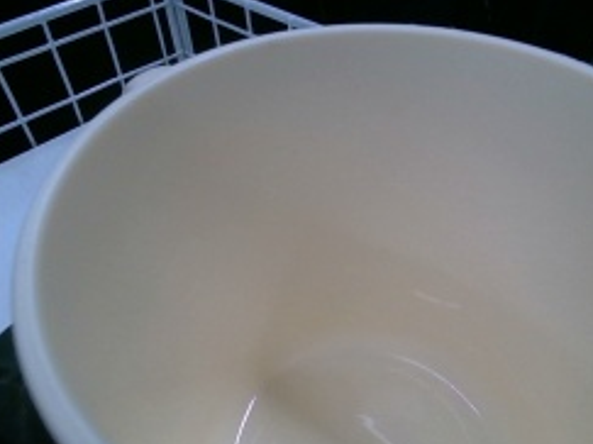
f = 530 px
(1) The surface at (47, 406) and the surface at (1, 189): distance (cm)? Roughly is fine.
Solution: 19cm
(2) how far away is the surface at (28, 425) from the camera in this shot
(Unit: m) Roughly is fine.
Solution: 0.06m
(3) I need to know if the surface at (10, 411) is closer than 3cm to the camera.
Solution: No
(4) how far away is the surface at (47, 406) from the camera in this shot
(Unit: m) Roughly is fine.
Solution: 0.06m
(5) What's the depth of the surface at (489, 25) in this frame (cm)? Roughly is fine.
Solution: 166cm
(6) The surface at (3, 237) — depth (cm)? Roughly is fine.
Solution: 20cm
